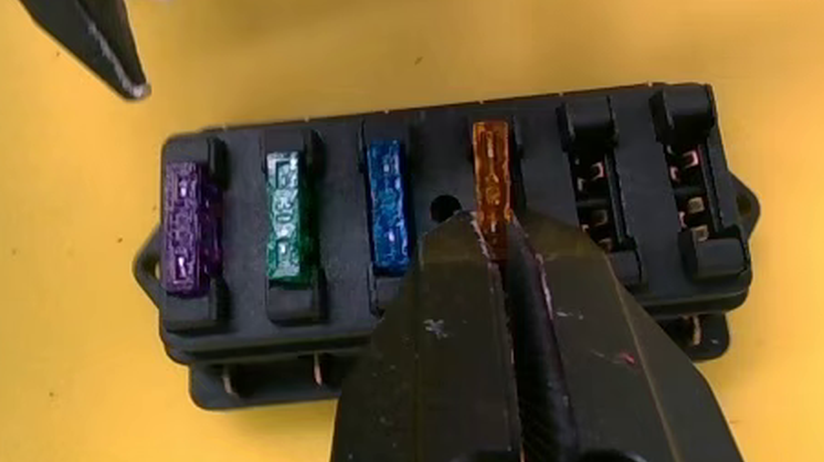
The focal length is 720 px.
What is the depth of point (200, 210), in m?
0.116
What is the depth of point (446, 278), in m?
0.076
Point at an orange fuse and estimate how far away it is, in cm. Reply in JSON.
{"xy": [492, 163], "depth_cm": 11.1}
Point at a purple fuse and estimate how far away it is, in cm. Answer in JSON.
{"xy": [185, 227], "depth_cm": 11.5}
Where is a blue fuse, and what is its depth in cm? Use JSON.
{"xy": [384, 205], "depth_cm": 11.8}
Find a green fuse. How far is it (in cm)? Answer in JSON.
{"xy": [285, 220], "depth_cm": 11.5}
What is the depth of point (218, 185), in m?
0.121
